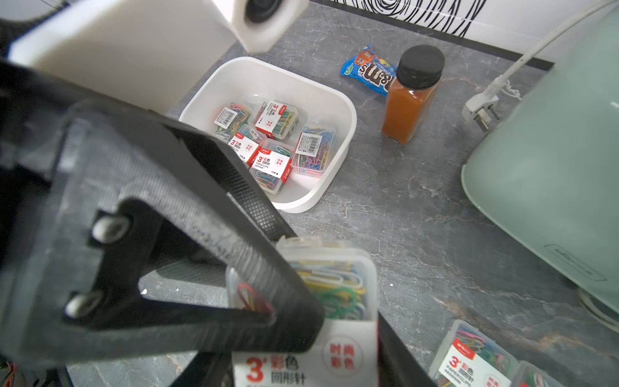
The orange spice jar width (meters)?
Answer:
0.046 metres
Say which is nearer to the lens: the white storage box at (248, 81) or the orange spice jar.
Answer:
the orange spice jar
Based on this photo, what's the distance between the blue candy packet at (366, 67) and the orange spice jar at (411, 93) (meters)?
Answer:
0.137 metres
